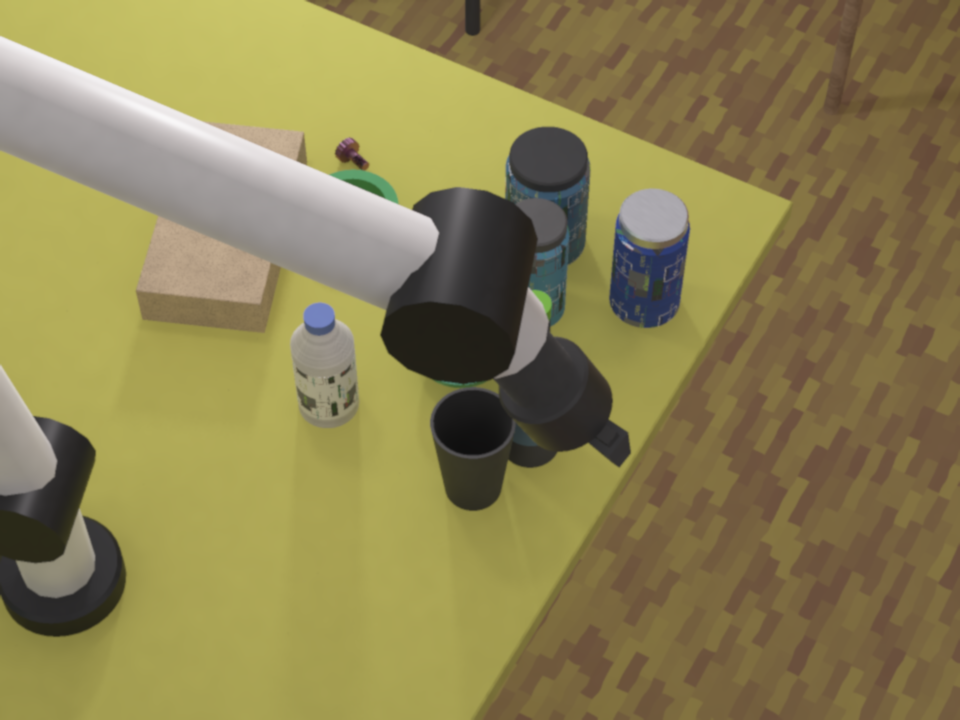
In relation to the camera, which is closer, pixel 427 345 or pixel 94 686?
pixel 427 345

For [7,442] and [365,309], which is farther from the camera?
[365,309]

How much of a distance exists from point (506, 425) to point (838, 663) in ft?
3.83

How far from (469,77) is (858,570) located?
1.11m

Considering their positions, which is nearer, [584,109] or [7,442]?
[7,442]

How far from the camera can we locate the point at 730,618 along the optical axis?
2885 millimetres

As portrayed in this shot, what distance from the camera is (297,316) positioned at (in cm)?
204.3

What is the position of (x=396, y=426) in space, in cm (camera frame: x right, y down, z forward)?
(-8.4, 6.7, 196.3)

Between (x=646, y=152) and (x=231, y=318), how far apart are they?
50.8 centimetres

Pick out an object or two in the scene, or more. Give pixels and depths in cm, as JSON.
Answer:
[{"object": "bottle", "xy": [324, 368], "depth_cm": 187.7}, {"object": "cup", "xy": [472, 434], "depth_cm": 190.0}]

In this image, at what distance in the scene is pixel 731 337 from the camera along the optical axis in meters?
3.19

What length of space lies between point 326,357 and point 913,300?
1.61m

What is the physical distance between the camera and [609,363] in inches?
79.05

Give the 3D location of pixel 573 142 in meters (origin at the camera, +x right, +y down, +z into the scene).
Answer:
(0.096, -0.223, 1.995)

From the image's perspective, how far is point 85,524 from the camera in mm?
1856

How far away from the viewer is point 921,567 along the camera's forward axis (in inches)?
115.54

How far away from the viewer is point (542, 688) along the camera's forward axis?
2819mm

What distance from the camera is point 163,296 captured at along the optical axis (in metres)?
2.00
